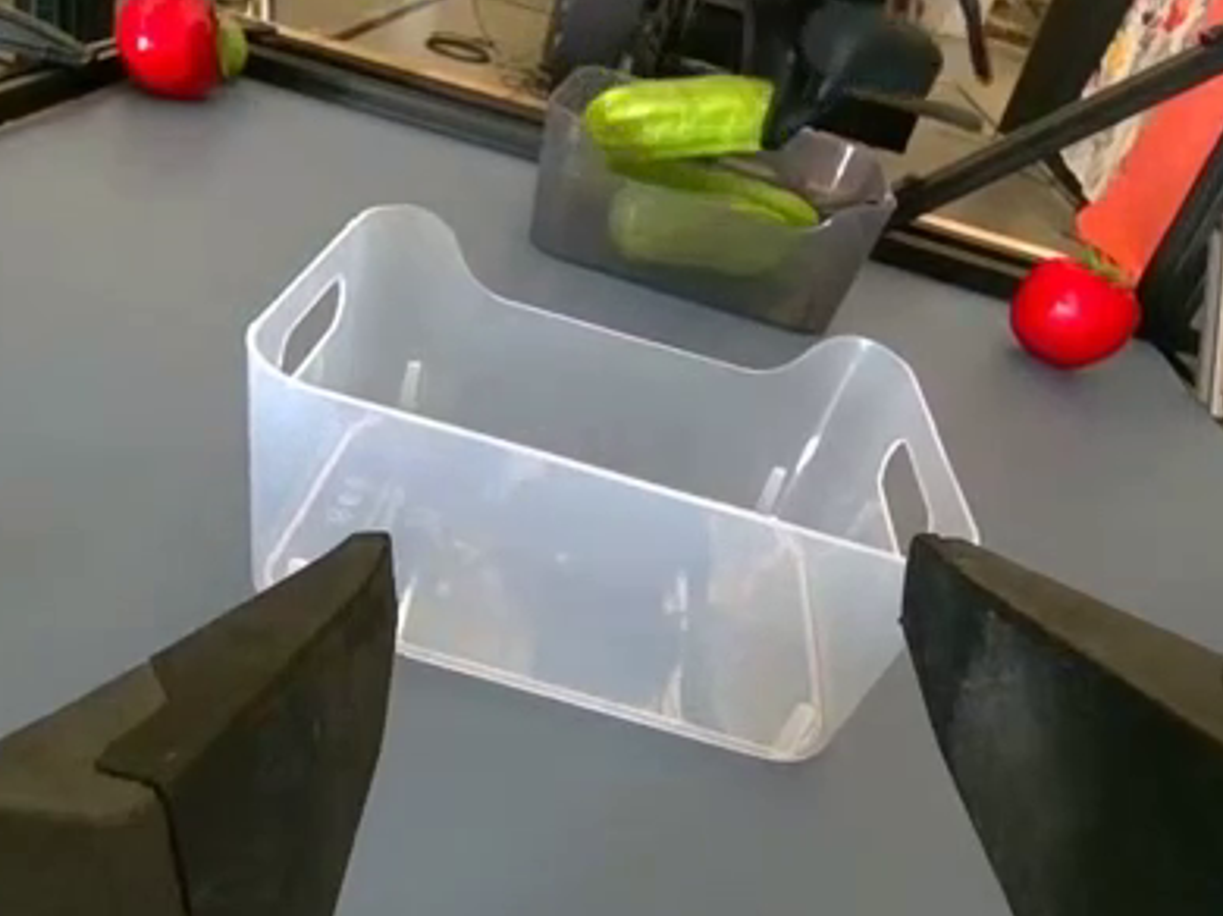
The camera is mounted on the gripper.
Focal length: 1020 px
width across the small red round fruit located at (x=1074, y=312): 6.8 cm.
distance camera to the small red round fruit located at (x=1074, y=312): 59.9 cm.
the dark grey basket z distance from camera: 55.5 cm.
